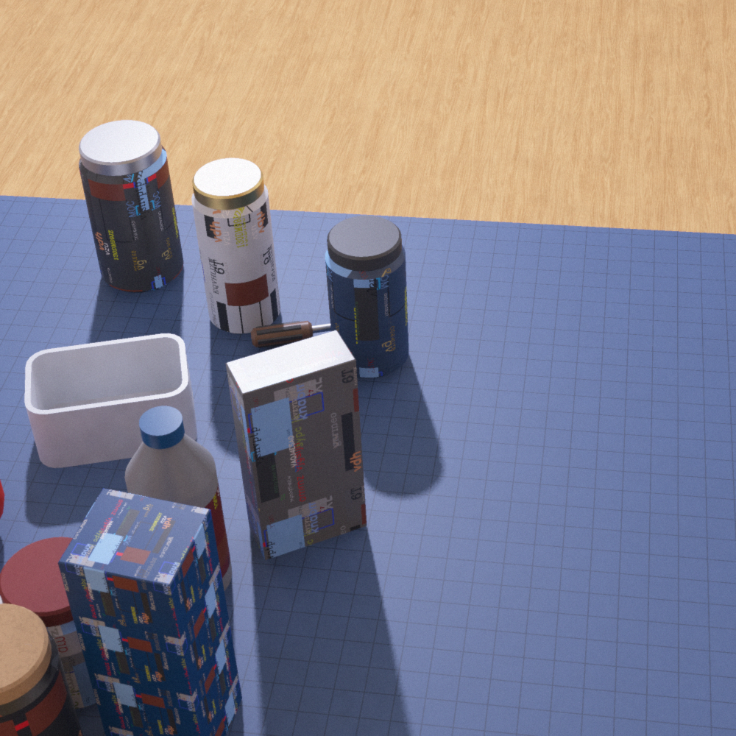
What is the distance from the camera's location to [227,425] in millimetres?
1245

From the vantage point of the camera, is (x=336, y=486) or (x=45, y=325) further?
(x=45, y=325)

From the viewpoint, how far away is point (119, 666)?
36.65 inches

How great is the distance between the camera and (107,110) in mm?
3001

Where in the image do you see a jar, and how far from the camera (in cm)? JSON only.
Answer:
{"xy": [235, 245], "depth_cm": 126.3}

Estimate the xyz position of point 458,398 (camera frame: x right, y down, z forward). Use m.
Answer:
(0.077, 0.026, 1.257)

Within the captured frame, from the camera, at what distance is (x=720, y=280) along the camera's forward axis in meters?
1.36

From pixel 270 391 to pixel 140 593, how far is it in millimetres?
203

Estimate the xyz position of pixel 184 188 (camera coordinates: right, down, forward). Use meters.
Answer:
(-0.347, -0.339, 2.773)

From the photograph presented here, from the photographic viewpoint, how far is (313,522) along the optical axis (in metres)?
1.12

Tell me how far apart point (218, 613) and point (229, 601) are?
14.9 cm

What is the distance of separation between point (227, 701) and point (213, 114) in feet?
6.94

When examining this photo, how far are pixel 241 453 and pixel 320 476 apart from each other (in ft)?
0.20

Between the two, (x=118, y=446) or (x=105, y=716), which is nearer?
(x=105, y=716)

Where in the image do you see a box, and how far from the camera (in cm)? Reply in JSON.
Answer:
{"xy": [299, 442], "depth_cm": 106.5}

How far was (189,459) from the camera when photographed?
3.362ft

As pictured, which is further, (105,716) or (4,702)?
(105,716)

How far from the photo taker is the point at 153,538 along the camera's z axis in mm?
888

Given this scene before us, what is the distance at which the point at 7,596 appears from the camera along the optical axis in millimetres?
974
